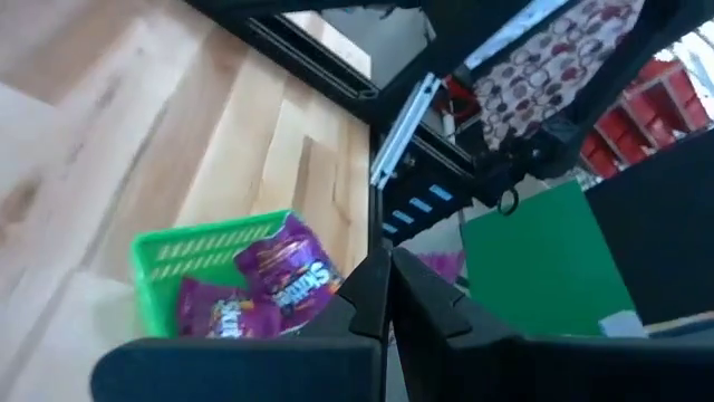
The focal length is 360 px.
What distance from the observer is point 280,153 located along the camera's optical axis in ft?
1.205

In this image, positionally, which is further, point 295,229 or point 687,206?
point 687,206

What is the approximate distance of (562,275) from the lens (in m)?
1.712

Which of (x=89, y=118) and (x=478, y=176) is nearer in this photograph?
(x=89, y=118)

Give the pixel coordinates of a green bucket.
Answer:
[167, 251]

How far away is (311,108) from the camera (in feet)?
1.438

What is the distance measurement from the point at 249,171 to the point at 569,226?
6.219 feet

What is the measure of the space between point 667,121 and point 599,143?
2.063 ft

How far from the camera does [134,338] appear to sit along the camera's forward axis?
0.693 feet

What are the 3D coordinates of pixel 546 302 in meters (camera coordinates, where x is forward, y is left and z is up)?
(1.708, -0.888, -0.465)

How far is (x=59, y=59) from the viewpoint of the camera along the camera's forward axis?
0.263m

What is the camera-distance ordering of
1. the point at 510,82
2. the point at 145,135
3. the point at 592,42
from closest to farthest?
1. the point at 145,135
2. the point at 592,42
3. the point at 510,82

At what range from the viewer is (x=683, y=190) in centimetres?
153.0

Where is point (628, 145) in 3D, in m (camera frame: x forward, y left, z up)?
(3.752, -2.826, 0.613)

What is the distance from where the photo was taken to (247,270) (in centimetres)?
24.5

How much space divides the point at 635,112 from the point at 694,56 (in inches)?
24.18

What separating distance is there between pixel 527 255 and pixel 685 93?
3.045m

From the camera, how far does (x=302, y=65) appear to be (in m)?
0.440
